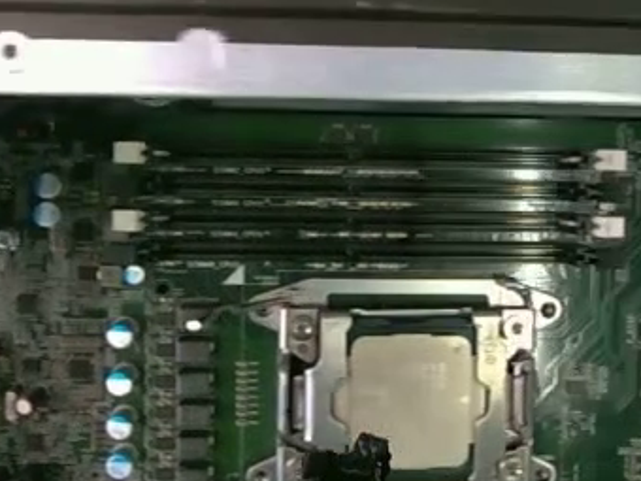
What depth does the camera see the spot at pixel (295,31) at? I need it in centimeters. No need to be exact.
Somewhere near 9 cm.
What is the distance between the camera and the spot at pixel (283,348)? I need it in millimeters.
Its depth is about 241 mm.
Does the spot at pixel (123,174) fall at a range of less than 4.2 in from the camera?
nope
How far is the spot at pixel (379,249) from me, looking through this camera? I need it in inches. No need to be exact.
Approximately 10 in.
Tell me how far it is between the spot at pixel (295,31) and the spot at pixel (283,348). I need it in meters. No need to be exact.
That's roughly 0.16 m.
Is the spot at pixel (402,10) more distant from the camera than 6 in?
nope
